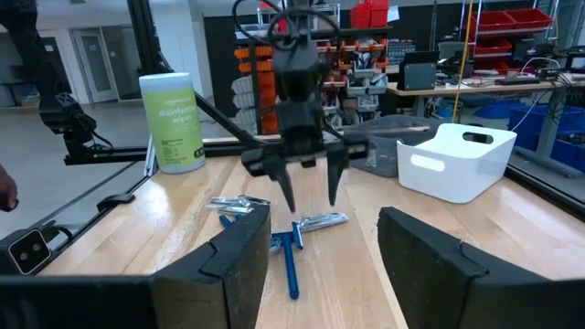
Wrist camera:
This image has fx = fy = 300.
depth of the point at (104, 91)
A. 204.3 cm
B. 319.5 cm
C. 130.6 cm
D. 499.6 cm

D

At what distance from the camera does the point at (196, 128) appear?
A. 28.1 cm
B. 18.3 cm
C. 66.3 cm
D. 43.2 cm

C

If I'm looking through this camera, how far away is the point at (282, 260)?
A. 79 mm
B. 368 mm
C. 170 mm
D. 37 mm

B

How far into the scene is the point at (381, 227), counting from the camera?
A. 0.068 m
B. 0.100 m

B

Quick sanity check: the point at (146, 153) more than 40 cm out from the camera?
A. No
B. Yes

B

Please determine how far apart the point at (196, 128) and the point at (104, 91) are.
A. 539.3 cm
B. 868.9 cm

A

